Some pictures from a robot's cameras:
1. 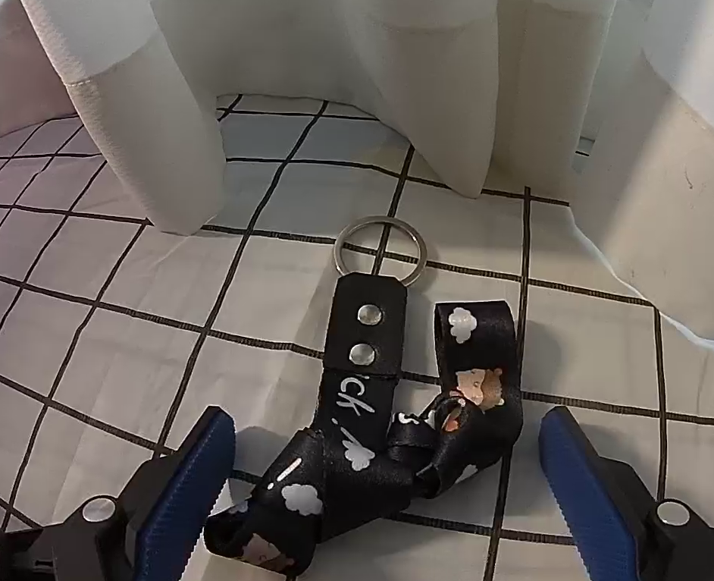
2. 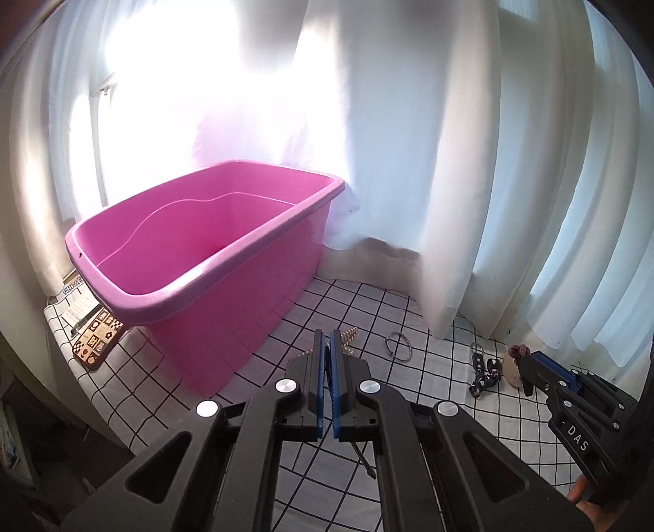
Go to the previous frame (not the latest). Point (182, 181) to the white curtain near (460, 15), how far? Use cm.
Approx. 10.2 centimeters
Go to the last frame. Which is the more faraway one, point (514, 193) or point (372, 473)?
Point (514, 193)
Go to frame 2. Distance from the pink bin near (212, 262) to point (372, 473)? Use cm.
Approx. 25.9 centimeters
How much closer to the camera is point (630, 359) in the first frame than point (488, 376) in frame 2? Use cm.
16.8 centimeters
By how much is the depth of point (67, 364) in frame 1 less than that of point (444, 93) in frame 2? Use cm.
12.6 centimeters
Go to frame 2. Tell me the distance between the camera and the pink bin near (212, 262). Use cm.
Approx. 16.3 centimeters
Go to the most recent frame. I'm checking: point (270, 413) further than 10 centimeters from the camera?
No
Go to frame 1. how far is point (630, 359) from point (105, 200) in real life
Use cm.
Approx. 21.5 centimeters
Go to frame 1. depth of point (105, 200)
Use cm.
Approx. 18.2 centimeters
